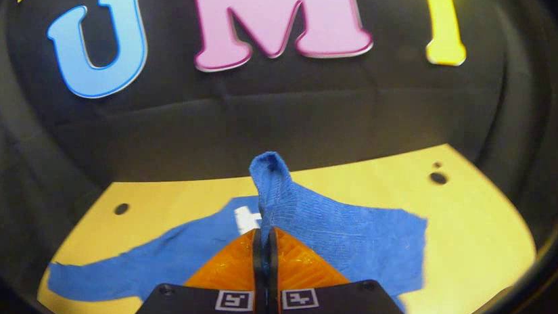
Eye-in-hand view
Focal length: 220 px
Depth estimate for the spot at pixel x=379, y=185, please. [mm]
Estimated at 483 millimeters.
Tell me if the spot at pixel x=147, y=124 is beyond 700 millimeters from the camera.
No.
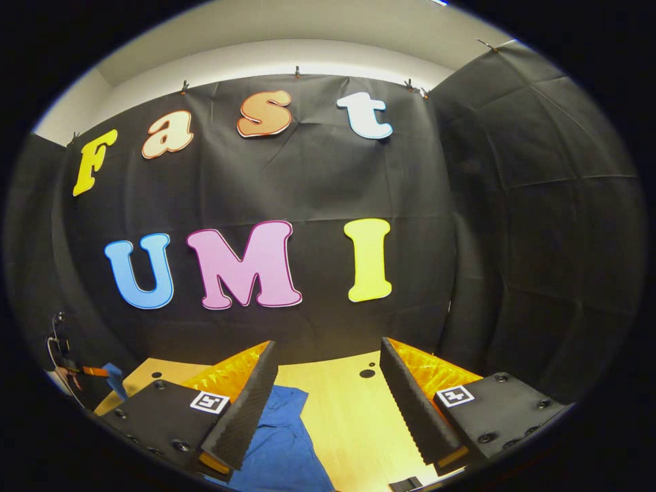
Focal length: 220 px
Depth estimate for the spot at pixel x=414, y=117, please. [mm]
Estimated at 768 millimeters.
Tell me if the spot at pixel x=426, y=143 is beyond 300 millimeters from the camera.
Yes.
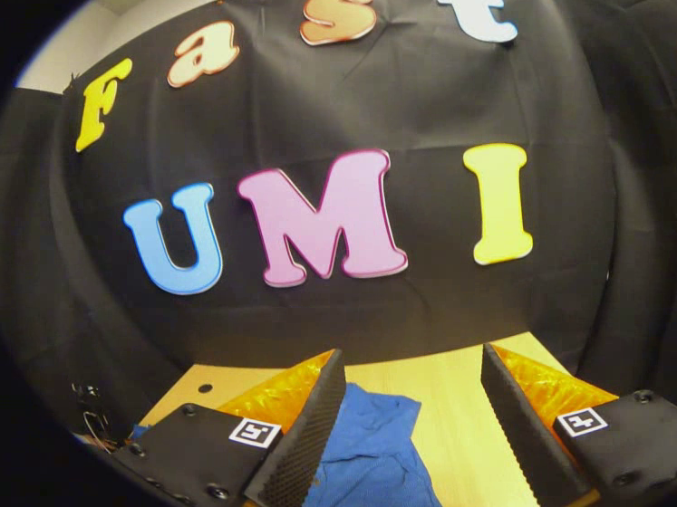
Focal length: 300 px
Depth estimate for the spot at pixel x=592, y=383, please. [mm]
Estimated at 647 millimeters.
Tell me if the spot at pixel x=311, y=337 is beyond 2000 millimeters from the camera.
No.
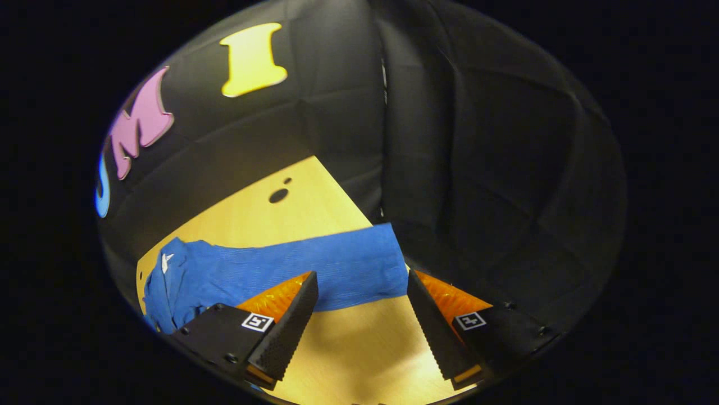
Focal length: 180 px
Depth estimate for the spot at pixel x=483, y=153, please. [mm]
Estimated at 403 millimeters.
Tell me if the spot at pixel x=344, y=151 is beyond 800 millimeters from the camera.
No.
